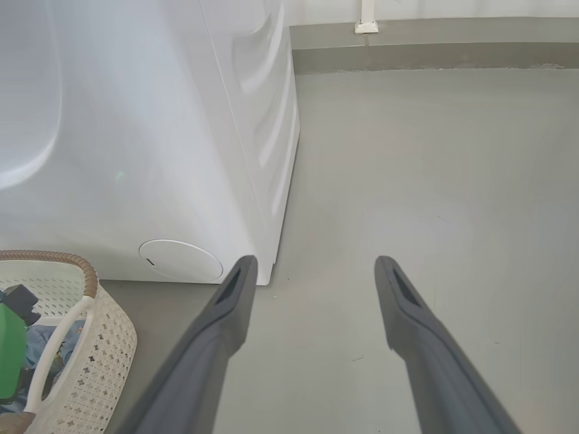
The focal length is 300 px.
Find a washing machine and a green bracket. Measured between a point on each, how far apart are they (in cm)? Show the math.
Washing machine: pixel (109, 109), depth: about 22.1 cm
Green bracket: pixel (7, 330), depth: about 25.8 cm
Difference in the image plane: about 21.7 cm
Depth difference = 25.8 - 22.1 = 3.7 cm
Distance = sqrt(difference in the image plane^2 + depth difference^2) = sqrt(21.7^2 + 3.7^2) = 22.0 cm
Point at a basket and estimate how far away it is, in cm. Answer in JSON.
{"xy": [77, 407], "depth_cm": 28.4}
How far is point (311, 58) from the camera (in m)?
0.880
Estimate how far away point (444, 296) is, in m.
0.404
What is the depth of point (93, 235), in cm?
35.9
